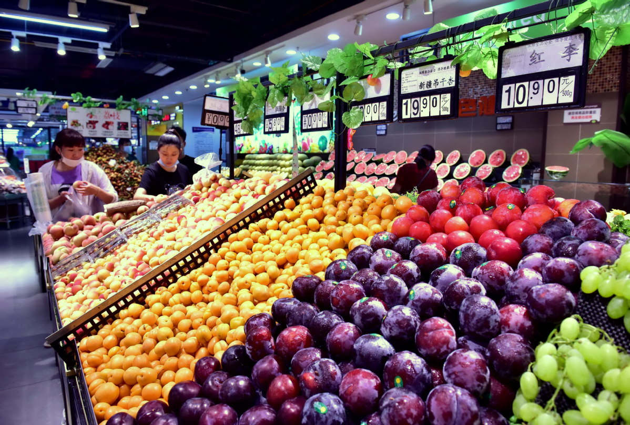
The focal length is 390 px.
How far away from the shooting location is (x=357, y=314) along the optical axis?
1126mm

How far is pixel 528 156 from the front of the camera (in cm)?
535

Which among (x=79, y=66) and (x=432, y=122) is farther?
(x=79, y=66)

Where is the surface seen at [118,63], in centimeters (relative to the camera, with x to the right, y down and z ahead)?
(-592, -448, 1185)

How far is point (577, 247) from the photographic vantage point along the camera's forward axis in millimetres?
1109

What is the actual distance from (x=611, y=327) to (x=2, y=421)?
11.1 ft

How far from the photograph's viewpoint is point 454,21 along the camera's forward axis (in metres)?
5.60

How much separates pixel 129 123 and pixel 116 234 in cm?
771

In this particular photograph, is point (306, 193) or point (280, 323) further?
point (306, 193)

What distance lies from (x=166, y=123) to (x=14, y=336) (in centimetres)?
1400

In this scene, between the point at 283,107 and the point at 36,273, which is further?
the point at 36,273

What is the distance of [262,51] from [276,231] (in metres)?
6.75

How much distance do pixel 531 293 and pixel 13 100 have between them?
2075cm

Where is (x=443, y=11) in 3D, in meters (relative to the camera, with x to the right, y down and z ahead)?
(1.75, -2.73, 5.37)

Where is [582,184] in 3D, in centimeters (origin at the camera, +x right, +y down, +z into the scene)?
(214, -22, 314)

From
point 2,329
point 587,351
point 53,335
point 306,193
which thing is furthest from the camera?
point 2,329

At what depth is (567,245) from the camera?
113 centimetres

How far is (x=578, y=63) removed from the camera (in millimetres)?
1503

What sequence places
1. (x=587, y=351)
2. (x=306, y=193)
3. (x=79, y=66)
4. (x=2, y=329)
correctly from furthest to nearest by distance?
(x=79, y=66) → (x=2, y=329) → (x=306, y=193) → (x=587, y=351)

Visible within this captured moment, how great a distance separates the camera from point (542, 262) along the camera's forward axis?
108 cm

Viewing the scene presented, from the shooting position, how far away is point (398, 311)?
105 centimetres

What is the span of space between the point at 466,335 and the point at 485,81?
564cm

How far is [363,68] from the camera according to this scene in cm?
218
